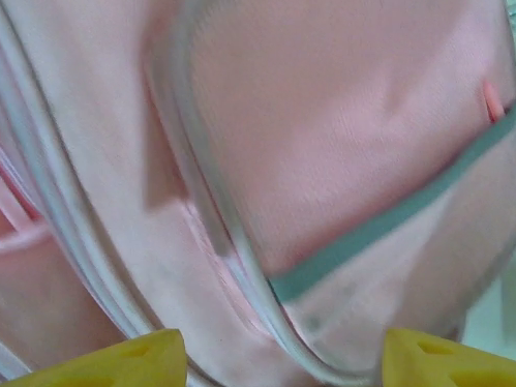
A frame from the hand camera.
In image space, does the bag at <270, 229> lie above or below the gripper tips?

above

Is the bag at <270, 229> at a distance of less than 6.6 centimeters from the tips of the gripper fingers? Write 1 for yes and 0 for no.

1

